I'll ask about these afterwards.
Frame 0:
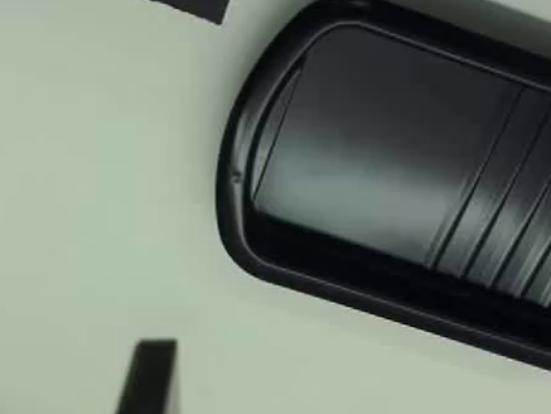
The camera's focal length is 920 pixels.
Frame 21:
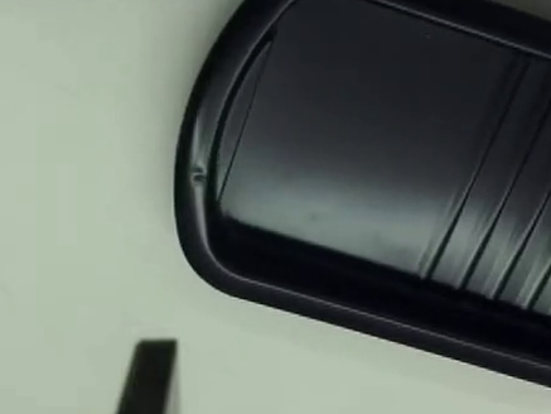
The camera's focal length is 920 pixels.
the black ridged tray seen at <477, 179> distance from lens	421mm
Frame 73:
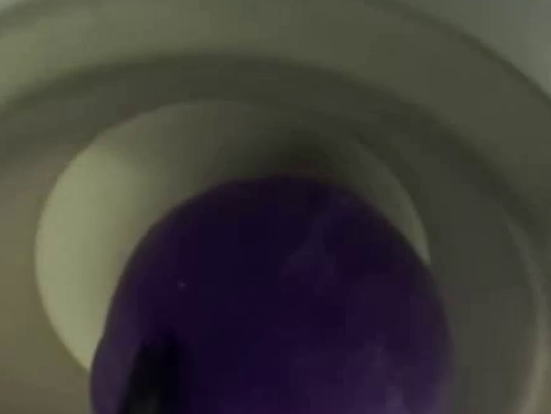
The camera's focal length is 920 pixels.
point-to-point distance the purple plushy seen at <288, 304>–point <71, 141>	61mm
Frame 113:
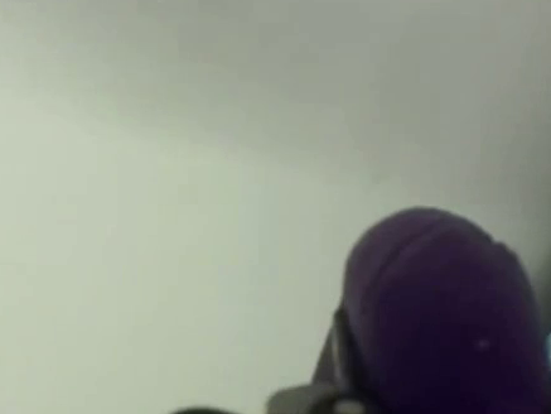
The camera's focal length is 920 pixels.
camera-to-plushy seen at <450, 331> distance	141mm
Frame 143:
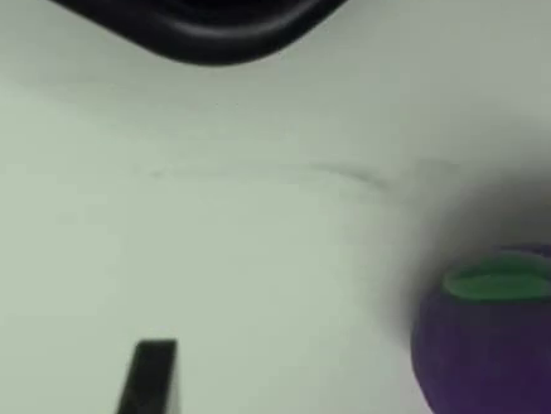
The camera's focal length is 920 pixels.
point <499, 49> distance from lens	271mm
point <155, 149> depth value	265mm
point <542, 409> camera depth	236mm
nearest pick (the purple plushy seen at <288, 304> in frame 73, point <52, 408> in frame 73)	the purple plushy seen at <288, 304> in frame 73
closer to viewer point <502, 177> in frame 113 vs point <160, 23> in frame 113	point <160, 23> in frame 113
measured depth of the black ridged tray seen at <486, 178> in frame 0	484mm
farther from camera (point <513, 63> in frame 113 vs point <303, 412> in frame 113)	point <513, 63> in frame 113
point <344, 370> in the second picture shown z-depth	465mm
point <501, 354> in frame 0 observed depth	510mm
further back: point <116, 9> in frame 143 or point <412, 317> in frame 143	point <412, 317> in frame 143
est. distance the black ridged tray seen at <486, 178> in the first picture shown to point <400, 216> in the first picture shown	48mm
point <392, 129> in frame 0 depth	475mm
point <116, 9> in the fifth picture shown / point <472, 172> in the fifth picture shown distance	119mm
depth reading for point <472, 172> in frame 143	282mm
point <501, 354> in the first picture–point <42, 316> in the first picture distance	263mm
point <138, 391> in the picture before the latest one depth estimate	322mm
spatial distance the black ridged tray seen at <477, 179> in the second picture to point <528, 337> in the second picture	83mm
